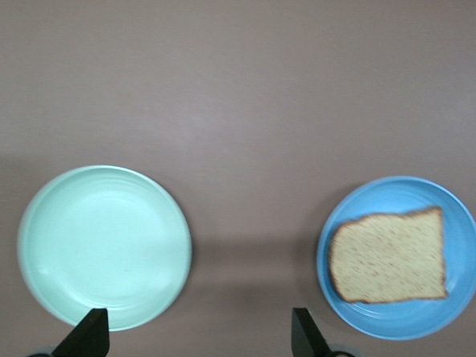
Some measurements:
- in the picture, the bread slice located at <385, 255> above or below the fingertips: above
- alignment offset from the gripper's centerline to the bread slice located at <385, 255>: right by 8in, down by 1in
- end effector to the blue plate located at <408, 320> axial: 8in
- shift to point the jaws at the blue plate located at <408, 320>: right by 10in, down by 4in
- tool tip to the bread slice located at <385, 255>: 12in
